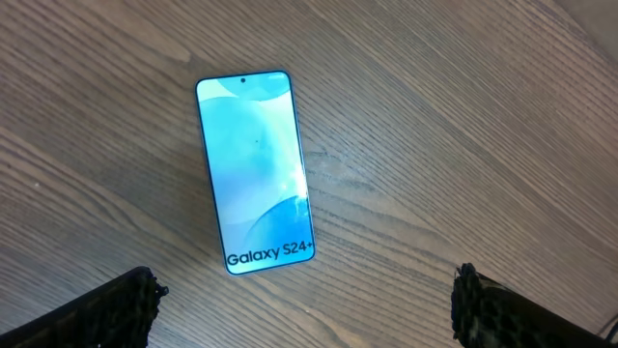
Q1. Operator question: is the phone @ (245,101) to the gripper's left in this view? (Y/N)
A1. Y

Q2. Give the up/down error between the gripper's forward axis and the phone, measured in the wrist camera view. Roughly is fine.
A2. It's 15 mm up.

